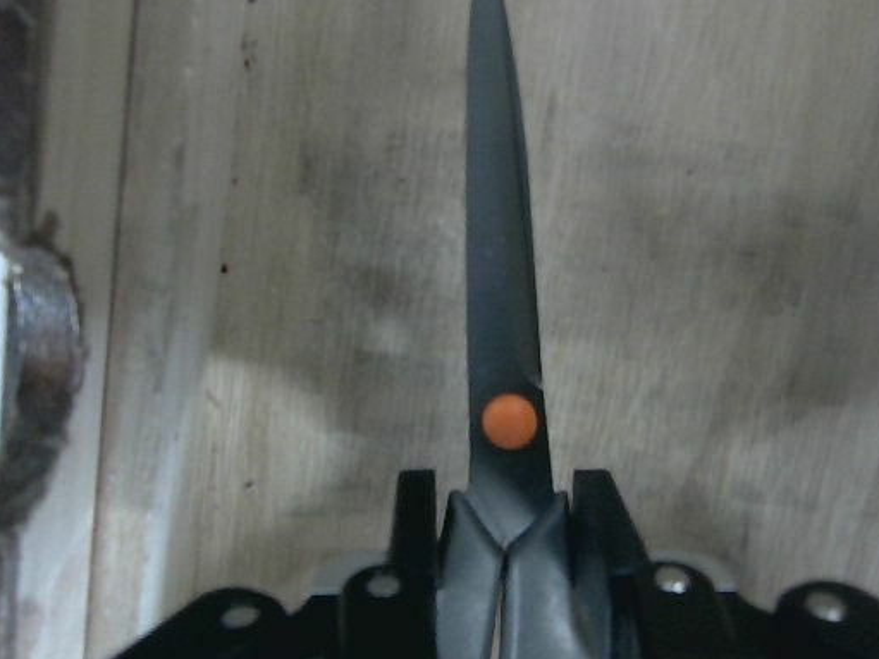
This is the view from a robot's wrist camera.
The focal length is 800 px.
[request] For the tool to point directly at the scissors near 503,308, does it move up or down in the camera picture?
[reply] up
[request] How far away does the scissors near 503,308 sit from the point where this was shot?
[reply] ~5.8 inches
